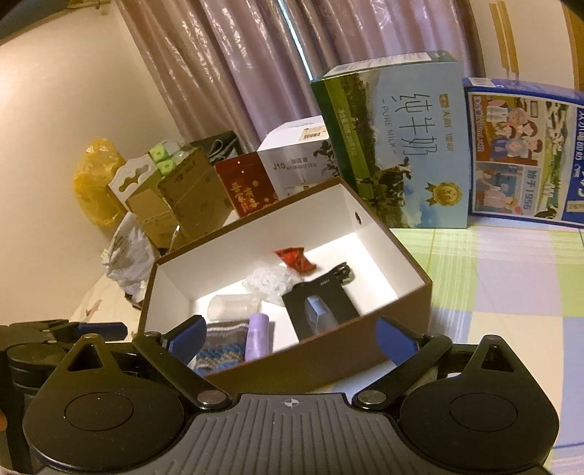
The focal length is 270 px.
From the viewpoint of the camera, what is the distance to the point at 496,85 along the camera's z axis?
246mm

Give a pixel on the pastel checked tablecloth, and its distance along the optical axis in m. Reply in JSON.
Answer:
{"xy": [511, 292], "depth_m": 0.281}

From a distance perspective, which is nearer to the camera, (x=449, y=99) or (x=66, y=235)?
(x=449, y=99)

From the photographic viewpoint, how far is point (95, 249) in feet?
4.454

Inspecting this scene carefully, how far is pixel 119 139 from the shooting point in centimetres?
137.7

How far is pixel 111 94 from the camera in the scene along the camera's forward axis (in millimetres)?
1239

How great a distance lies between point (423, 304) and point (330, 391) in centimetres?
15.3

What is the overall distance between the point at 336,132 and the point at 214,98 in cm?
137.2

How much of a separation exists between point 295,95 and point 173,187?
2.474ft

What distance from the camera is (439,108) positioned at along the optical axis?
27.4cm

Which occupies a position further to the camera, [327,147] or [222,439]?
[327,147]

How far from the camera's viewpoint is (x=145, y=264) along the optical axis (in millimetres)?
1064

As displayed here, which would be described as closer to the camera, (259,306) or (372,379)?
(372,379)

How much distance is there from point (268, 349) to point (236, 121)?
1.384 meters

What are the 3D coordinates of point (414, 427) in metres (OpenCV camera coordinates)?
(0.026, 0.037, 0.045)

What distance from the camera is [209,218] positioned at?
1282 mm

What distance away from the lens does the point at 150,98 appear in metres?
1.492

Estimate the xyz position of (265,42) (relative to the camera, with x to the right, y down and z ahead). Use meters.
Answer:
(-0.123, -1.017, 1.034)
